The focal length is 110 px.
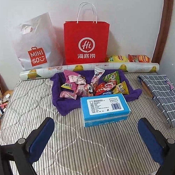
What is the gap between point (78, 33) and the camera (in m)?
0.47

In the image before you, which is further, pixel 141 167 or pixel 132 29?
pixel 132 29

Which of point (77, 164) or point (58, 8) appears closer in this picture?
point (77, 164)

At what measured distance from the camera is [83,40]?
1.648ft

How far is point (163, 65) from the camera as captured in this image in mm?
688

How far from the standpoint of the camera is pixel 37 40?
430mm

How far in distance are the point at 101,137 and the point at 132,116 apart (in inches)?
5.93

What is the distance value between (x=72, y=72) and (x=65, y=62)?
12.4 cm

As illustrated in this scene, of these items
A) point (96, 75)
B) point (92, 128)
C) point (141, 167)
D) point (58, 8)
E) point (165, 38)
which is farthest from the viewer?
point (165, 38)

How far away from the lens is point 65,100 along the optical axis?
0.43 m

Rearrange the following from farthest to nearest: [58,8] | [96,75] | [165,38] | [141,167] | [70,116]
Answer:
[165,38] → [58,8] → [96,75] → [70,116] → [141,167]

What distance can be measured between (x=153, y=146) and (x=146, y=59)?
75.8 cm

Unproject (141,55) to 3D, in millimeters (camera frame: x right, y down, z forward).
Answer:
(390, -235, 686)

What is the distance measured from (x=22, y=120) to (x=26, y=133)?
0.07 metres

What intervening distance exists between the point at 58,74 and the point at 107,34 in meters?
0.32

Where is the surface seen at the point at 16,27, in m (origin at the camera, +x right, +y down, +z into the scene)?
(-0.341, -0.279, 0.365)

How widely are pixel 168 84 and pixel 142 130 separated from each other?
58.3 cm

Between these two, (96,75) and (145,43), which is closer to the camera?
(96,75)

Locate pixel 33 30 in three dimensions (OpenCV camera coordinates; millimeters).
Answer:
(-244, -250, 378)

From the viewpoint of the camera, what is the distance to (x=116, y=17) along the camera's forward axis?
541 mm

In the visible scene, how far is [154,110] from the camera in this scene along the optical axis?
0.40m

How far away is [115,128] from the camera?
1.108ft

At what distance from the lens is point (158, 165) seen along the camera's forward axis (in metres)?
0.21
